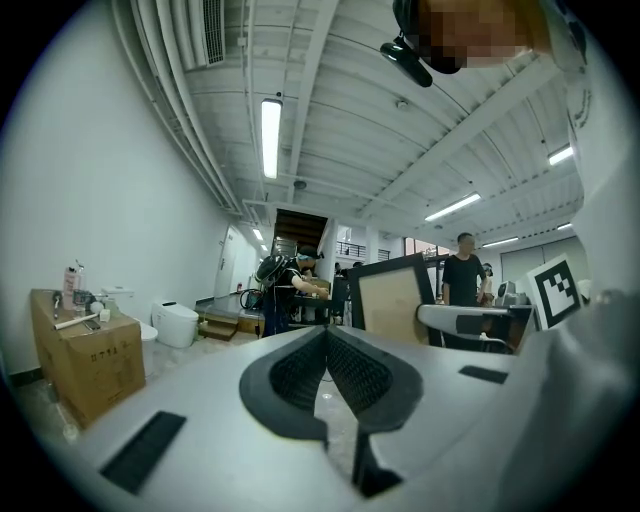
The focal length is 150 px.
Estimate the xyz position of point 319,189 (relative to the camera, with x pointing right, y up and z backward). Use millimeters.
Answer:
(-73, 1206, -2769)

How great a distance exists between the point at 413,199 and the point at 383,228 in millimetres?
1078

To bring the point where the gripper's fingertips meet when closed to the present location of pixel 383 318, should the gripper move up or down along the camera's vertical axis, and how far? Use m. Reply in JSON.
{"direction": "down", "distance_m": 0.035}

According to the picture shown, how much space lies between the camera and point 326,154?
1.899 metres

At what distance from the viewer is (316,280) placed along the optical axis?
9.637ft

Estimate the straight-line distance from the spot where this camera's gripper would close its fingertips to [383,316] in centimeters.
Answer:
10.9

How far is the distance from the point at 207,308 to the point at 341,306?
8.925 feet

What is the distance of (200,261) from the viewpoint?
2441mm

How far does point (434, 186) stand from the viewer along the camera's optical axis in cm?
215.5

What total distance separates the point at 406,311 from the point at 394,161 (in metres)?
2.350

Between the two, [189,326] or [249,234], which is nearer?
[189,326]

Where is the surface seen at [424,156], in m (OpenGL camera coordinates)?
(1.337, 1.270, -1.580)

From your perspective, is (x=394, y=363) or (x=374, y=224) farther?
(x=374, y=224)

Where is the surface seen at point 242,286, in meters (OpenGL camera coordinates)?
(-3.105, -1.317, -5.334)

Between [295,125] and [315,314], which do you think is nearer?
[295,125]

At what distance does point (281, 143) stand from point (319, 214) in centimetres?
171.4

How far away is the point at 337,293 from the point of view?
318.5 centimetres

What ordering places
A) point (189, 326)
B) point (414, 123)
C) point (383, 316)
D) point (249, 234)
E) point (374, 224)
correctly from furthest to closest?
point (249, 234), point (374, 224), point (189, 326), point (414, 123), point (383, 316)

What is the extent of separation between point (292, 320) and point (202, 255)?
2142 mm

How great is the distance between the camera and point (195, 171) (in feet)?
5.767

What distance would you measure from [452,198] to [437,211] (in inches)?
18.39

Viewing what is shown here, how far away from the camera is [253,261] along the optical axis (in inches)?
224.50

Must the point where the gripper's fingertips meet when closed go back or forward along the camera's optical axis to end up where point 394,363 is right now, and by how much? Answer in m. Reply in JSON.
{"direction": "back", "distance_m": 0.056}

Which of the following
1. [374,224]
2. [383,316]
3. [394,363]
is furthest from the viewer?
[374,224]

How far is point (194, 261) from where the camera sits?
7.309ft

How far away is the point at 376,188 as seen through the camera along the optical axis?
8.294 feet

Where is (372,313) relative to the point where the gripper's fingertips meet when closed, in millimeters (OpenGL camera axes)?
(59, -30, -83)
